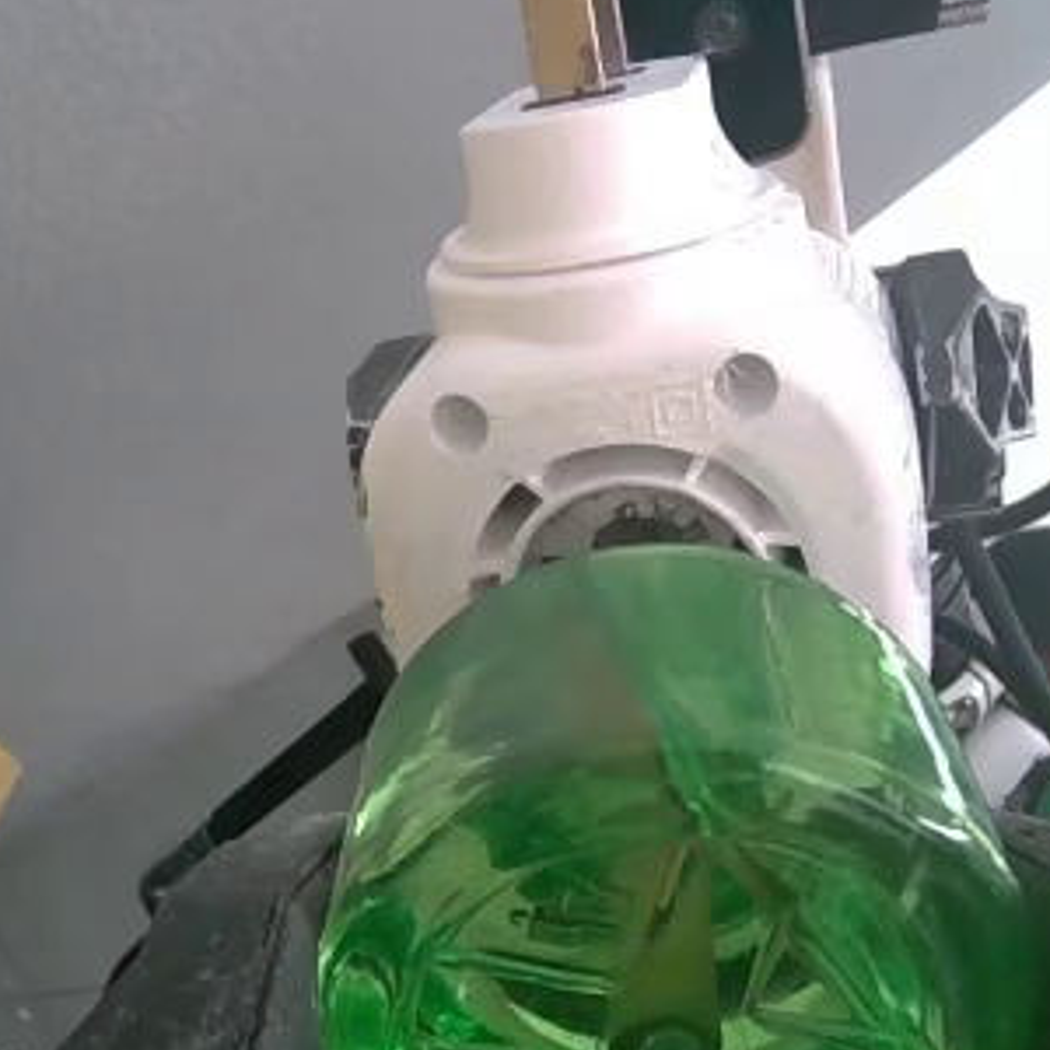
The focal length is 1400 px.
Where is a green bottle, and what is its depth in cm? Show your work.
Pixel: (677, 964)
Edge pixels: (349, 848), (1032, 984)
Apparent size = sqrt((1032 - 349)^2 + (984 - 848)^2) = 696 px
Actual size: about 4.0 cm
Depth = focal length * actual size / apparent size = 1400 * 4.0 / 696 = 8.0 cm
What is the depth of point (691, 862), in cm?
7.6
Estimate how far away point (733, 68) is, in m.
0.190
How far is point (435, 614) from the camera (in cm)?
13.0
